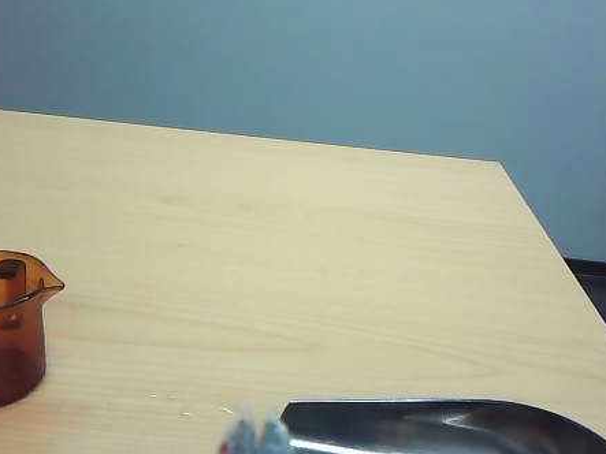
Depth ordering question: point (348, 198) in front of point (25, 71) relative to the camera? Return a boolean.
True
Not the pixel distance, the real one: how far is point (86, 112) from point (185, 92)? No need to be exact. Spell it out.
One foot.
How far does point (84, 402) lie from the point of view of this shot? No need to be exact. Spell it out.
One foot.
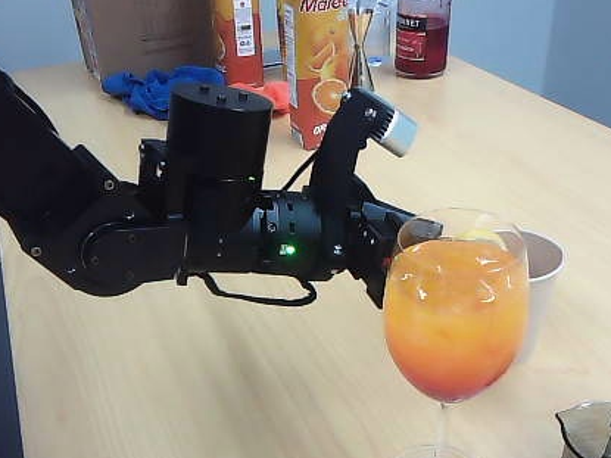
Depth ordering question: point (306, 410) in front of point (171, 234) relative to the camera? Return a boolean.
False
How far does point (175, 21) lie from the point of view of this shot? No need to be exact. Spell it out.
Four feet.
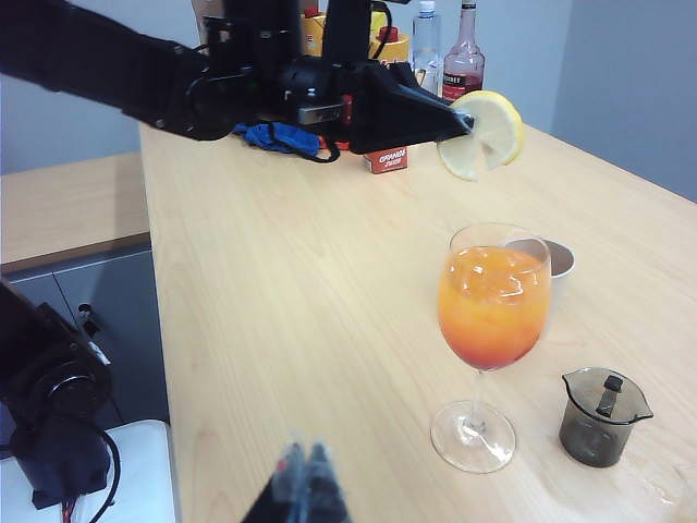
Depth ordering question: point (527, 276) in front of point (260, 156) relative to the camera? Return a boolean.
True
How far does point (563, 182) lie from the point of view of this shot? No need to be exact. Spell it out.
Three feet.
